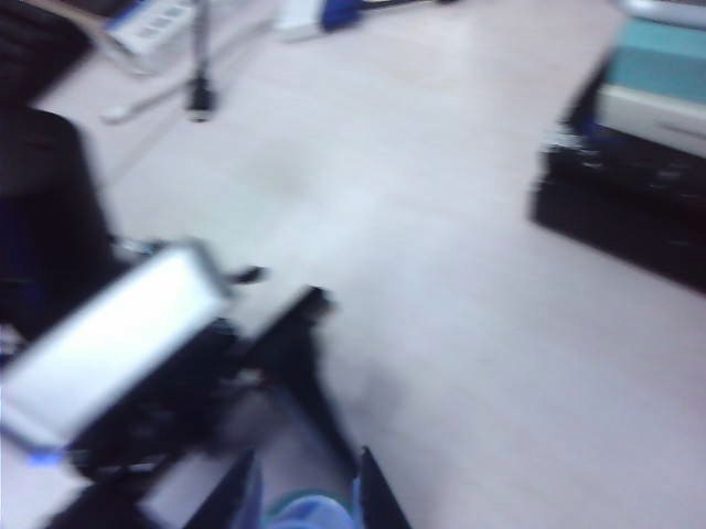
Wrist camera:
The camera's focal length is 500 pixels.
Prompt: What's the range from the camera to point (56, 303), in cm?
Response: Roughly 21.2 cm.

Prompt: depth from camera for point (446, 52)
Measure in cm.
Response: Roughly 38.2 cm.

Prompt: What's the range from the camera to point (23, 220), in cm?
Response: Roughly 18.5 cm.

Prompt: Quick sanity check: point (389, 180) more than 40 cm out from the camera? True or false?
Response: False.

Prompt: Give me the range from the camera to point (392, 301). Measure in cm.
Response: Roughly 28.7 cm.

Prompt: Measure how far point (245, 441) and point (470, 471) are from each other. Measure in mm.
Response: Roughly 119 mm.

